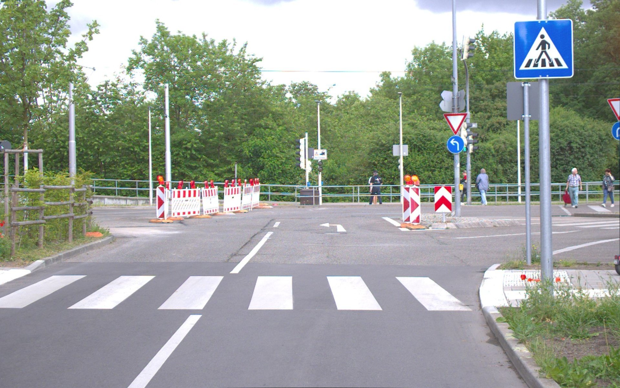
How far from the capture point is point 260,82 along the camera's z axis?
6645 cm

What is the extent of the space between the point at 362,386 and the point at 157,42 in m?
65.4

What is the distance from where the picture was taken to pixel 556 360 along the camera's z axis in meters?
8.12

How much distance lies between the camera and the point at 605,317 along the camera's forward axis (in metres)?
10.3

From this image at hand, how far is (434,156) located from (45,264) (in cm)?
4833

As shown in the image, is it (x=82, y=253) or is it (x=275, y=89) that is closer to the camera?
(x=82, y=253)

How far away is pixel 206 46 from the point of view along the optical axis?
227 feet

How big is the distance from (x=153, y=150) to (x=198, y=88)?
4.82 meters

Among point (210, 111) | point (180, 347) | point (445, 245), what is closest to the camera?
point (180, 347)

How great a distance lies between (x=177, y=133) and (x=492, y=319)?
54.8 m

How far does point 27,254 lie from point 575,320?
10874 mm

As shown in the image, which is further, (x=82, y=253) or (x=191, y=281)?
(x=82, y=253)

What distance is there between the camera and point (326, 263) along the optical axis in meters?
19.3

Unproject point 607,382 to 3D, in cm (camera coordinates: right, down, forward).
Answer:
(213, 136, 787)

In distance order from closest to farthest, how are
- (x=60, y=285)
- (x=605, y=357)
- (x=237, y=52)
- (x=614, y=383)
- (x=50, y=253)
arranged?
(x=614, y=383), (x=605, y=357), (x=60, y=285), (x=50, y=253), (x=237, y=52)

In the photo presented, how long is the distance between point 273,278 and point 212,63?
50.3 meters

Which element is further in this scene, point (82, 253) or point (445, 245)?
point (445, 245)

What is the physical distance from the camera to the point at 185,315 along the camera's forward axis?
472 inches

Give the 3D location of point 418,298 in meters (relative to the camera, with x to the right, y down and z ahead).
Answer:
(1.37, 1.34, 13.71)

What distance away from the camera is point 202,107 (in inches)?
2686

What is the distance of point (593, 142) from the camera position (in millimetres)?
67446

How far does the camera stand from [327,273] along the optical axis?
1706 cm

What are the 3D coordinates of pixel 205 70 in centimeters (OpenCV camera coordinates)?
(-616, -708, 6626)
